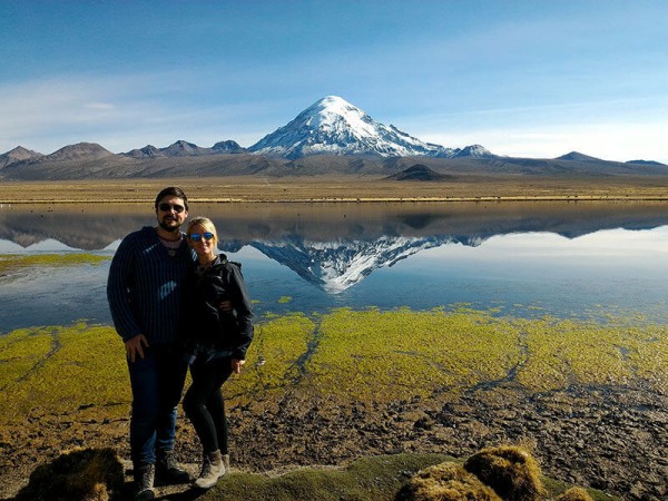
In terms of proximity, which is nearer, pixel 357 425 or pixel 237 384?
pixel 357 425

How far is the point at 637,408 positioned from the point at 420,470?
13.7 feet

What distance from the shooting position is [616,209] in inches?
2111

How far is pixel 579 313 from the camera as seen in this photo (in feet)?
44.0

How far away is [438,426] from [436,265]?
14772 mm

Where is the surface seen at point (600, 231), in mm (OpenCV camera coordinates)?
(18653, -1363, 34406)

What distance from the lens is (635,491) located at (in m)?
5.48

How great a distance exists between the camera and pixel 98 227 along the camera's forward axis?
3759 cm

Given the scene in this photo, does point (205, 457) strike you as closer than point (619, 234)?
Yes

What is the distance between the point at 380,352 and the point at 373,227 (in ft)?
90.1

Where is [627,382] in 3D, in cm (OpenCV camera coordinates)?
(511, 230, 857)

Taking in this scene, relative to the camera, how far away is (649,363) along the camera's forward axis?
373 inches

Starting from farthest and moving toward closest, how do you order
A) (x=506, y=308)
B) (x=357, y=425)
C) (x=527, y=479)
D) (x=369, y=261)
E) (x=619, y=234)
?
(x=619, y=234)
(x=369, y=261)
(x=506, y=308)
(x=357, y=425)
(x=527, y=479)

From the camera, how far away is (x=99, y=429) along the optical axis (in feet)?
22.8

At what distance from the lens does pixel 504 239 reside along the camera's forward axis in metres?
29.8

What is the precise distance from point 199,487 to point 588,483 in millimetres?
4325

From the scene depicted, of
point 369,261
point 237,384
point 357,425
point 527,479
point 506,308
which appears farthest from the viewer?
point 369,261

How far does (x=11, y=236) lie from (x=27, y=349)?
2730cm

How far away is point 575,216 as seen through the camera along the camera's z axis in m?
45.7

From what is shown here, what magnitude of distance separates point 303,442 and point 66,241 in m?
29.0

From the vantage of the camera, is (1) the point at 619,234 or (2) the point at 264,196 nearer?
(1) the point at 619,234

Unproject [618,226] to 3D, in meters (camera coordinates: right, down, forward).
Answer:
(21.54, -1.81, 37.25)

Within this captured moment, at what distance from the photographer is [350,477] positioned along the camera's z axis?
18.1 ft
